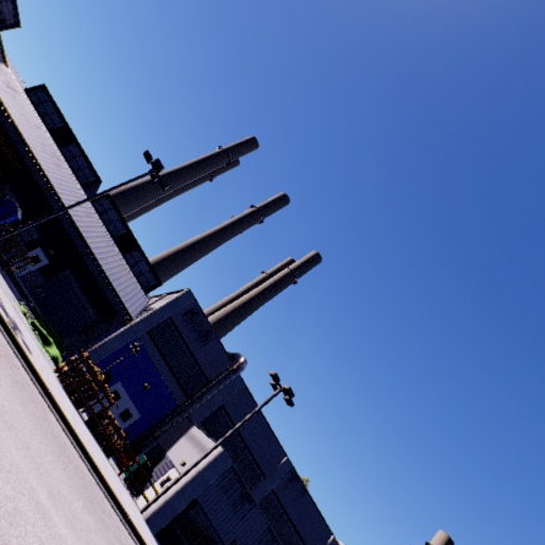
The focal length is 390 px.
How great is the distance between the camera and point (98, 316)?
3465 cm

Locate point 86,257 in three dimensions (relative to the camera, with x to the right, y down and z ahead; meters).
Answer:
(-16.57, -1.44, 34.51)

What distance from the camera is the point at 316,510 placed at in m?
34.5

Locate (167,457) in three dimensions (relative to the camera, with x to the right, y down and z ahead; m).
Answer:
(-6.86, 11.77, 26.36)

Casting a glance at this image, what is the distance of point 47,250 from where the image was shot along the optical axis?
3317 cm

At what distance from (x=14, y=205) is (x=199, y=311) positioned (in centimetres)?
1544

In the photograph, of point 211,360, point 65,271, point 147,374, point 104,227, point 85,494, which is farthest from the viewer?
point 104,227

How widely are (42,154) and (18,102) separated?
567 centimetres

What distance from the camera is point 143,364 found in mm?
29147

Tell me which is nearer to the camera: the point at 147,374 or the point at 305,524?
the point at 147,374

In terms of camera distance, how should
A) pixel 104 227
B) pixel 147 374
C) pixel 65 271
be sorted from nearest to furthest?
pixel 147 374 < pixel 65 271 < pixel 104 227

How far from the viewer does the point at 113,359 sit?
28.2 meters

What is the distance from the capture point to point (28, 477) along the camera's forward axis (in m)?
8.53

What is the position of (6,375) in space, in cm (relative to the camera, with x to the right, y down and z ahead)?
(-783, 296, 1172)

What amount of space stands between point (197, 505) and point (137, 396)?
931 cm

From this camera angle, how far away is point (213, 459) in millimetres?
22659

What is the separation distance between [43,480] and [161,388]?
2075cm

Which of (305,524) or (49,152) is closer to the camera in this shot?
(49,152)

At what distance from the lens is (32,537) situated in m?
6.98

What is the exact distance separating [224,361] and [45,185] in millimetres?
21771

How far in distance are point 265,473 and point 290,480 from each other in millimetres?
2506

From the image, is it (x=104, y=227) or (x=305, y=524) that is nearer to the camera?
(x=305, y=524)

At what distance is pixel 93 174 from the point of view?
1502 inches
